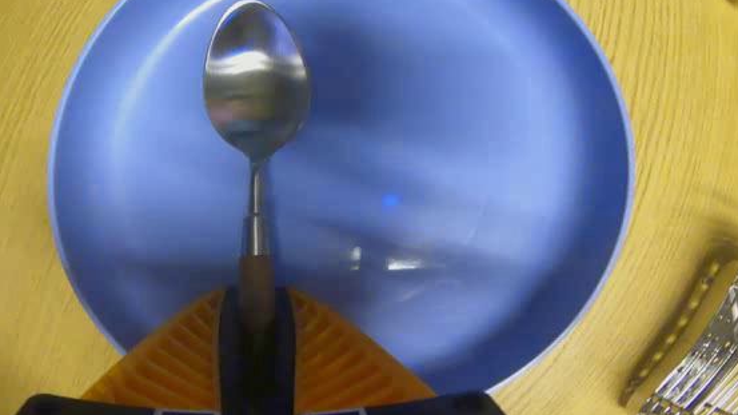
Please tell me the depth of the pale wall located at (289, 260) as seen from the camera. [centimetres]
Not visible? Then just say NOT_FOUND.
NOT_FOUND
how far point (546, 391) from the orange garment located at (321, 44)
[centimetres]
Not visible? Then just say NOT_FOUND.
NOT_FOUND
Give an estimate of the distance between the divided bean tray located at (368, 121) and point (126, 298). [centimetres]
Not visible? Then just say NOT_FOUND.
NOT_FOUND
